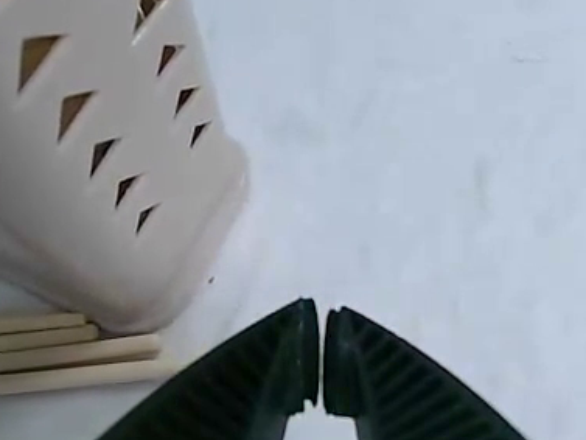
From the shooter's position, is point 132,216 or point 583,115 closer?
point 132,216

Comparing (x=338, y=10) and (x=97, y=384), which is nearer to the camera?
(x=97, y=384)

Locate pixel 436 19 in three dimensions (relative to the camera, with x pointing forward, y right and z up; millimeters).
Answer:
(261, 53, 75)

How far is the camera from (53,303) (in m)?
0.222

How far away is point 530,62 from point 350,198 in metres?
0.085

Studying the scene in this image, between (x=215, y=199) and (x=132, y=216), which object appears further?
(x=215, y=199)

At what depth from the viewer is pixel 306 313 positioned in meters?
0.137

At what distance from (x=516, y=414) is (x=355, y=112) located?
0.114 meters

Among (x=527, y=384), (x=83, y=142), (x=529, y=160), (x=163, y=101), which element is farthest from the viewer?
(x=529, y=160)

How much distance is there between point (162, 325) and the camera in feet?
0.705

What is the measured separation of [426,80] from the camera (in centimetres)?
24.9

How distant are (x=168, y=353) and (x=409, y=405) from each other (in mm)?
120

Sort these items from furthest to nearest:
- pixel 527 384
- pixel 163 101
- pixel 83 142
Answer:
pixel 527 384, pixel 163 101, pixel 83 142

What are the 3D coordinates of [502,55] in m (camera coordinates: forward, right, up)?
(0.251, 0.076, 0.060)

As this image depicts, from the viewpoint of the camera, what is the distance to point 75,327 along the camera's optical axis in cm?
21.9

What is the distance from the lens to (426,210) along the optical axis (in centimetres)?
22.6

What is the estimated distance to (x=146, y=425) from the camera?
0.336 ft

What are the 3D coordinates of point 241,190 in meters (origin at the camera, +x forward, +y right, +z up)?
(0.230, -0.016, 0.010)

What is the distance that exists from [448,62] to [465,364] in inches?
4.37

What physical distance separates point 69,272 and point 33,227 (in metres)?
0.026

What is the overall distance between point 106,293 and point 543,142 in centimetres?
14.8

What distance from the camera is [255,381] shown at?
0.113m

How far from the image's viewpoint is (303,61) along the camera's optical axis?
0.844ft
